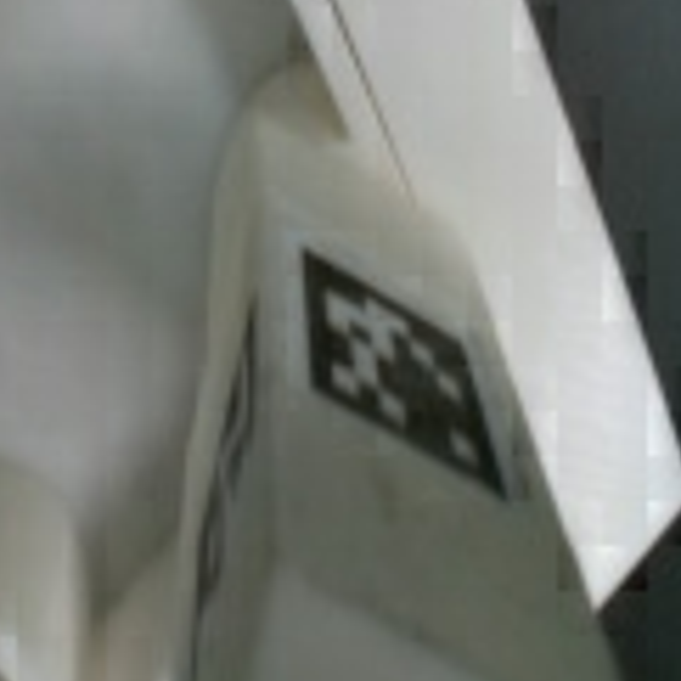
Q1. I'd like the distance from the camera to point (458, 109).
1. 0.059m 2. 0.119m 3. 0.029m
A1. 2. 0.119m

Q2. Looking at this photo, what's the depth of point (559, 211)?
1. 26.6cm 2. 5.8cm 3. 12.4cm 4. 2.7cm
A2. 3. 12.4cm

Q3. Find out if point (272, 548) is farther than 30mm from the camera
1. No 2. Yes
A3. 2. Yes

